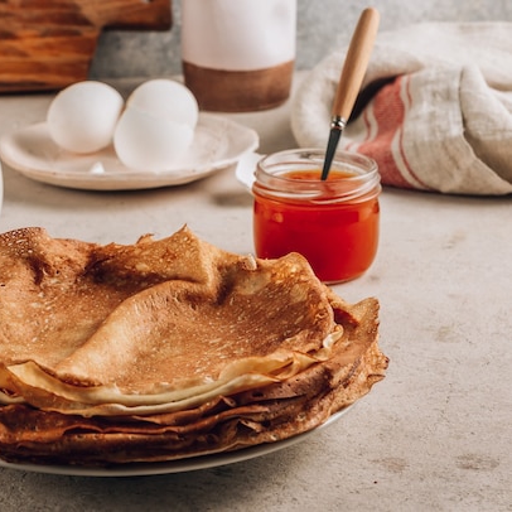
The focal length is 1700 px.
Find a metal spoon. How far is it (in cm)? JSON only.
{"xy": [351, 80], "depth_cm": 90.1}
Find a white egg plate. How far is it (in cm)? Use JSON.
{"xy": [111, 172], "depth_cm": 102.9}
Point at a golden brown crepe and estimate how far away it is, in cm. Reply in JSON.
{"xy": [119, 352], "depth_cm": 71.0}
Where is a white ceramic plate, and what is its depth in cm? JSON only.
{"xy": [129, 468], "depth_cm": 67.5}
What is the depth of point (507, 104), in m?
1.018
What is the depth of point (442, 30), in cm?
118.1
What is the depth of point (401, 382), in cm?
78.3
